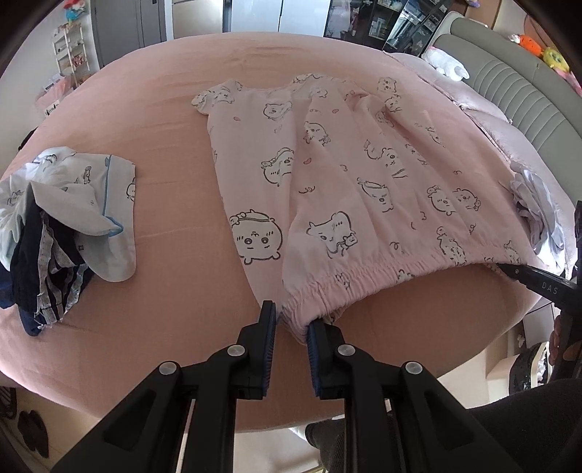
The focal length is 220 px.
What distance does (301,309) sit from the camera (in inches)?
4.28

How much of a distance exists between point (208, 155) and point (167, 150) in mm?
52

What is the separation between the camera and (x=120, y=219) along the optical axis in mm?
153

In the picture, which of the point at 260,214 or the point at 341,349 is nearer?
the point at 341,349

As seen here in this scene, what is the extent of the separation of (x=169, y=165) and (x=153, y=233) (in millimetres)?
77

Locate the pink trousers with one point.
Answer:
(345, 174)

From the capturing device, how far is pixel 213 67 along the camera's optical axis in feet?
1.098

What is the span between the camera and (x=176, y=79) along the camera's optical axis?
11.73 inches

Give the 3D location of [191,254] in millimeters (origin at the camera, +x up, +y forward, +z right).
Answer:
(-3, 153, -70)

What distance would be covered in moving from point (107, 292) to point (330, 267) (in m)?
0.163

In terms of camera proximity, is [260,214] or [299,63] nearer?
[260,214]

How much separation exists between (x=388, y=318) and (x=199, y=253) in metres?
0.144

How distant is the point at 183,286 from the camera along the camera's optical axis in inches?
5.59

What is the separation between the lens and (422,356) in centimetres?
13.5

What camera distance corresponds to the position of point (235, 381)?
67 mm

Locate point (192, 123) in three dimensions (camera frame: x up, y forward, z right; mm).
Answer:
(151, 224, -114)

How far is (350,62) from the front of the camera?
449 mm

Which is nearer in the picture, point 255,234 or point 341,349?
point 341,349
